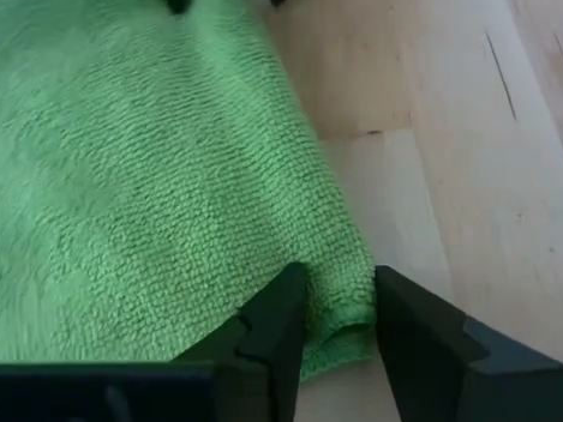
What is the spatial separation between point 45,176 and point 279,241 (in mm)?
71

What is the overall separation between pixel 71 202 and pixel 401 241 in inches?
3.59

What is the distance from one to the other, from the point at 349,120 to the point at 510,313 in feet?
0.216

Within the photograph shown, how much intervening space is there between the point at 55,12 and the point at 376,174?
0.117m

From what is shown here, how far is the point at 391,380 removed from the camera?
8.7cm

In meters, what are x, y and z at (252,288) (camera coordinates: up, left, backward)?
(-0.020, 0.007, -0.099)

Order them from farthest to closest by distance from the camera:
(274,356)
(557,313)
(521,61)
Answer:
1. (521,61)
2. (557,313)
3. (274,356)

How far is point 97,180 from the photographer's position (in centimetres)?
11.3

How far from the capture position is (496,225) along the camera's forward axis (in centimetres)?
9.8

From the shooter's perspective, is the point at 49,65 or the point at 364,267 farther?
the point at 49,65

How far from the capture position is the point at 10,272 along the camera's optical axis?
0.108 m

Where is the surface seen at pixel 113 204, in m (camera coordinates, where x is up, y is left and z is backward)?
(0.002, 0.046, -0.110)

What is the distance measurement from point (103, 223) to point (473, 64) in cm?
11.6

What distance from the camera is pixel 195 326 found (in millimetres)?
97

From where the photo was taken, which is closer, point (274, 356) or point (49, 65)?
point (274, 356)

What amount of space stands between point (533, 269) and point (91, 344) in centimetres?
11.3

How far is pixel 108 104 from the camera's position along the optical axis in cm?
12.0

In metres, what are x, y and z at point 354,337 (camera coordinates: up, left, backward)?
(-0.031, -0.018, -0.094)

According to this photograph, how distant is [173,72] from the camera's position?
0.121m

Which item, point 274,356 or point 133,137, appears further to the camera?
point 133,137

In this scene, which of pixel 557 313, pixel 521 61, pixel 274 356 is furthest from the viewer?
pixel 521 61

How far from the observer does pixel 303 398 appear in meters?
0.094

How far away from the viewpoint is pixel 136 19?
0.129 meters
